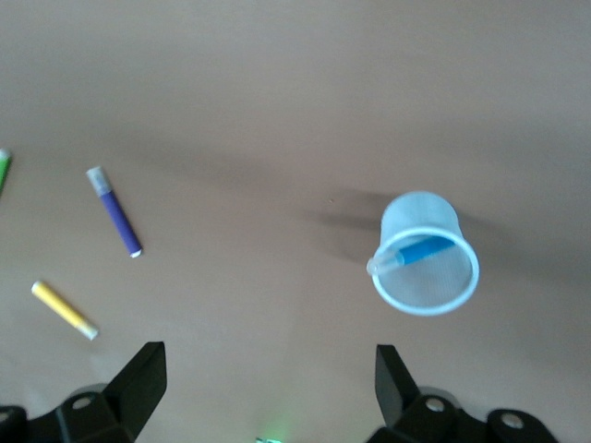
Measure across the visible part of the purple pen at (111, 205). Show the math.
True size: about 13.1 cm
Endpoints: (92, 168), (138, 255)
Size in pixels = sqrt((138 - 92)^2 + (255 - 168)^2) = 98 px
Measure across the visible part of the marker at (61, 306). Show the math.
True size: about 13.3 cm
Endpoints: (34, 284), (96, 335)
Size in pixels = sqrt((96 - 34)^2 + (335 - 284)^2) = 80 px
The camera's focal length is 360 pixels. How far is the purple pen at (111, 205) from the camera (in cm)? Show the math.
Distance from the camera = focal length * true size / size in pixels = 360 * 13.1 / 98 = 48.1 cm
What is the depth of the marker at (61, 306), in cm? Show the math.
Distance from the camera = focal length * true size / size in pixels = 360 * 13.3 / 80 = 59.9 cm
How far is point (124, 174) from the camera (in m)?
0.459
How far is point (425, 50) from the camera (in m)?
0.320
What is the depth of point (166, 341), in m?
0.588
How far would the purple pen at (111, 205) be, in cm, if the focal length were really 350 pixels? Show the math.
Distance from the camera = focal length * true size / size in pixels = 350 * 13.1 / 98 = 46.8 cm
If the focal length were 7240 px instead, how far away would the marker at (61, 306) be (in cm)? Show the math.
Distance from the camera = focal length * true size / size in pixels = 7240 * 13.3 / 80 = 1203.7 cm
